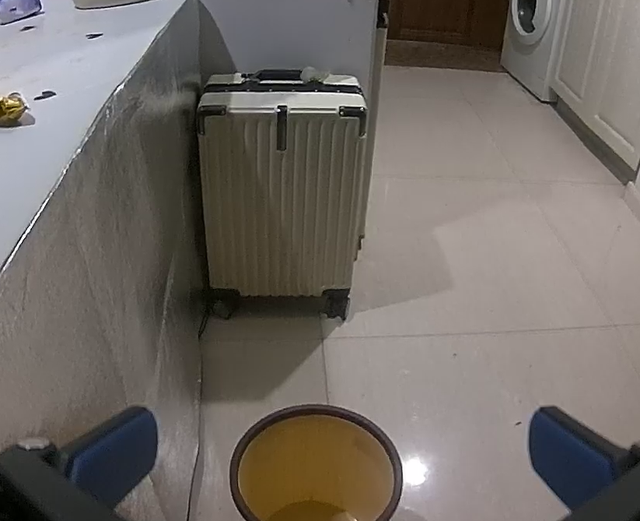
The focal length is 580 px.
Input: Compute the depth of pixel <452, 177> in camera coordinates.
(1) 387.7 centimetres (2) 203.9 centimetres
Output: (2)
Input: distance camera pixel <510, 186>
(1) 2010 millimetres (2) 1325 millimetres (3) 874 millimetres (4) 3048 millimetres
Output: (1)
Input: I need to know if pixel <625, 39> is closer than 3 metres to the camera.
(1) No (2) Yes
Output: (2)
